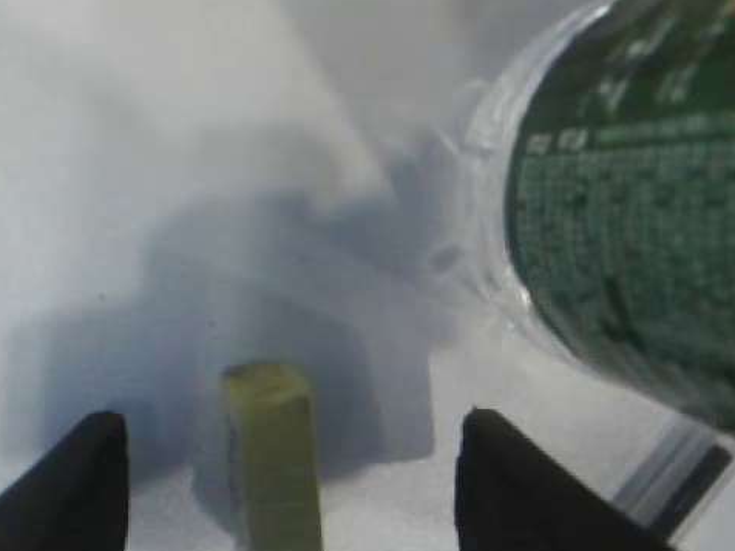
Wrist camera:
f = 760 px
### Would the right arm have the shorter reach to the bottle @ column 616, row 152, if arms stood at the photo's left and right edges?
Yes.

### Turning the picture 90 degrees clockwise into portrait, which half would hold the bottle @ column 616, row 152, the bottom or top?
Bottom.

